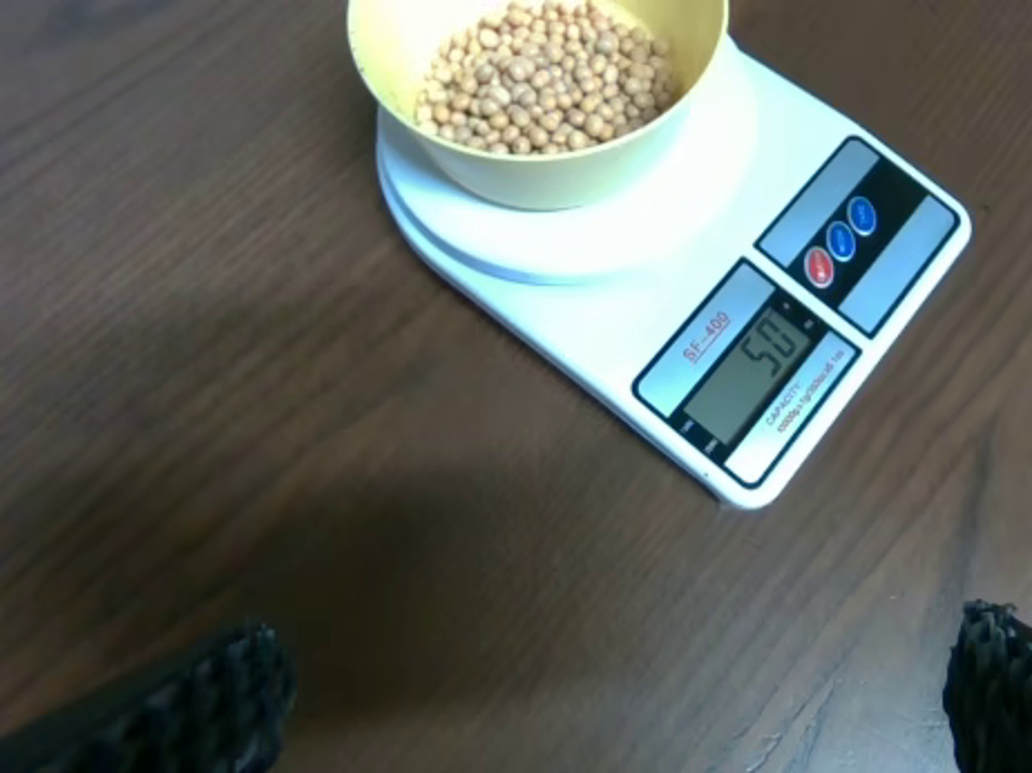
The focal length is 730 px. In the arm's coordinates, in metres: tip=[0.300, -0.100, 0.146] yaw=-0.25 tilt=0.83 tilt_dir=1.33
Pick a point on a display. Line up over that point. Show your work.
Display: at (776, 345)
Going straight down, the gripper lands at: (623, 679)
Error right in the picture ≈ 0.053 m
Error up in the picture ≈ 0.112 m
Picture right, in the arm's axes = (cos(yaw), sin(yaw)) = (cos(-0.25), sin(-0.25)) = (0.969, -0.247)
Picture up, in the arm's axes = (-sin(yaw), cos(yaw)) = (0.247, 0.969)
Move = error right × picture right + error up × picture up = 0.053 × (0.969, -0.247) + 0.112 × (0.247, 0.969) = (0.079, 0.095) m
New position = tip + move = (0.300, -0.100) + (0.079, 0.095) = (0.379, -0.005) m
Distance to move = √(0.079² + 0.095²) = 0.124 m
Lined up before moving (within 0.02 m)? 0.124 ≥ 0.02, so no
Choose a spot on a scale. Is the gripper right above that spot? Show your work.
Scale: at (715, 293)
Going straight down, the gripper lands at: (623, 679)
Error right in the picture ≈ 0.032 m
Error up in the picture ≈ 0.130 m
Picture right, in the arm's axes = (cos(yaw), sin(yaw)) = (cos(-0.25), sin(-0.25)) = (0.969, -0.247)
Picture up, in the arm's axes = (-sin(yaw), cos(yaw)) = (0.247, 0.969)
Move = error right × picture right + error up × picture up = 0.032 × (0.969, -0.247) + 0.130 × (0.247, 0.969) = (0.063, 0.118) m
New position = tip + move = (0.300, -0.100) + (0.063, 0.118) = (0.363, 0.018) m
Distance to move = √(0.063² + 0.118²) = 0.134 m
Lined up (within 0.02 m)? 0.134 ≥ 0.02, so no
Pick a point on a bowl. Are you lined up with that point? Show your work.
Bowl: at (526, 191)
Going straight down, the gripper lands at: (623, 679)
Error right in the picture ≈ -0.032 m
Error up in the picture ≈ 0.145 m
Picture right, in the arm's axes = (cos(yaw), sin(yaw)) = (cos(-0.25), sin(-0.25)) = (0.969, -0.247)
Picture up, in the arm's axes = (-sin(yaw), cos(yaw)) = (0.247, 0.969)
Move = error right × picture right + error up × picture up = -0.032 × (0.969, -0.247) + 0.145 × (0.247, 0.969) = (0.005, 0.148) m
New position = tip + move = (0.300, -0.100) + (0.005, 0.148) = (0.305, 0.048) m
Distance to move = √(0.005² + 0.148²) = 0.148 m
Lined up (within 0.02 m)? 0.148 ≥ 0.02, so no
